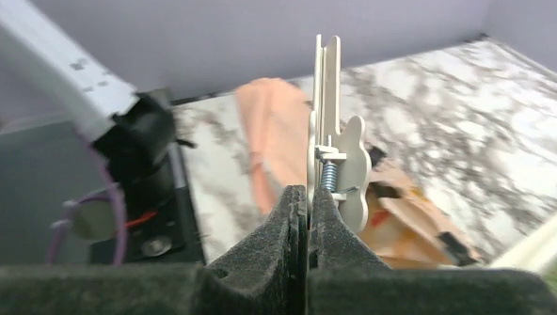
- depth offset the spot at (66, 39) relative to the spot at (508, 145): -14.8 cm
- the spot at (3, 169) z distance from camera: 65.9 cm
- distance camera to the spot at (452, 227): 31.3 cm
